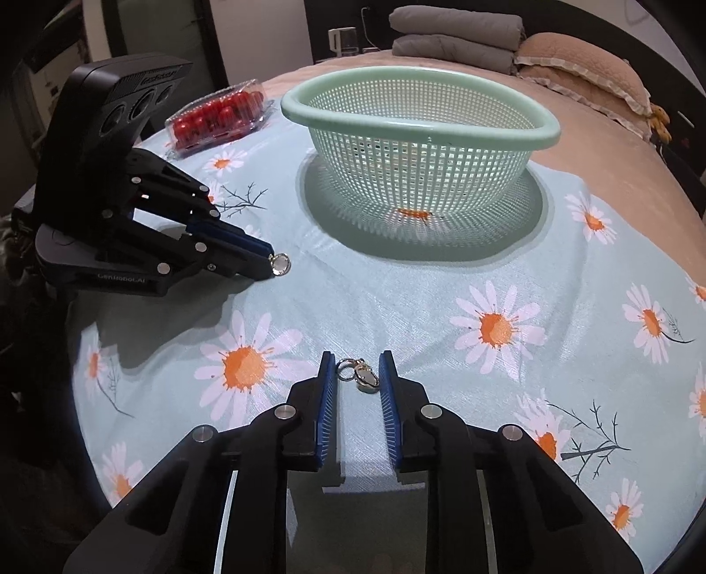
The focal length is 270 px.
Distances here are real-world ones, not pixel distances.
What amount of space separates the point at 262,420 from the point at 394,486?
6.0 cm

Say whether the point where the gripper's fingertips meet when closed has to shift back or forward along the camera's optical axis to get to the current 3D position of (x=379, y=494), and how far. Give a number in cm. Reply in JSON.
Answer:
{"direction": "back", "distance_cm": 4.2}

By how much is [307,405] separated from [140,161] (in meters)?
0.190

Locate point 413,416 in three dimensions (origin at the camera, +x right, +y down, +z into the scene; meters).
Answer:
(0.020, 0.039, 0.080)

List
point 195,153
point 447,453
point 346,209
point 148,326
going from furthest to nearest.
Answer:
point 195,153, point 346,209, point 148,326, point 447,453

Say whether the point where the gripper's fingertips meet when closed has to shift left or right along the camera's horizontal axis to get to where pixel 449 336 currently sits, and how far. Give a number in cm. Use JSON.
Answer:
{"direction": "right", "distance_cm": 4.8}

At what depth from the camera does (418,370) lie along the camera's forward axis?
0.120 m

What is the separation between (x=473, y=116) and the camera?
0.216 metres

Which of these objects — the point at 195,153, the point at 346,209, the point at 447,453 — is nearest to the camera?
the point at 447,453

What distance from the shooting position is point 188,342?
134 mm

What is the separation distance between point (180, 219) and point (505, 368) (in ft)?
0.701

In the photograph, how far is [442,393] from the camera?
0.112m

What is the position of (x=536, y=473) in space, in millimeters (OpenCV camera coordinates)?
(50, 49, 49)

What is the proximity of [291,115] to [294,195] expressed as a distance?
78 millimetres

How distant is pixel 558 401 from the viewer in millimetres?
98

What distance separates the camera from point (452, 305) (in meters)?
0.139

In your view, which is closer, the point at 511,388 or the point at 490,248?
the point at 511,388

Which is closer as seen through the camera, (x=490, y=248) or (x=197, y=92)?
(x=490, y=248)

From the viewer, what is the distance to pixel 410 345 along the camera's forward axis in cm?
12.8

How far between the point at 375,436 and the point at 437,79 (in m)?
0.313

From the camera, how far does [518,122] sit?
0.169 m

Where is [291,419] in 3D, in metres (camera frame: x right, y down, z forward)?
(-0.019, 0.038, 0.076)

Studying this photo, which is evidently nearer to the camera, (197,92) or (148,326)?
(148,326)

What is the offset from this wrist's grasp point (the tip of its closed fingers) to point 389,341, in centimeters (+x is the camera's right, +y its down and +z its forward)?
(1.7, -1.3, 0.1)

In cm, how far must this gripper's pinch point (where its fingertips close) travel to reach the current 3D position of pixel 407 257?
7.4

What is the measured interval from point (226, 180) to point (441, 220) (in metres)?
0.206

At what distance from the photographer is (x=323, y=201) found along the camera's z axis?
0.649ft
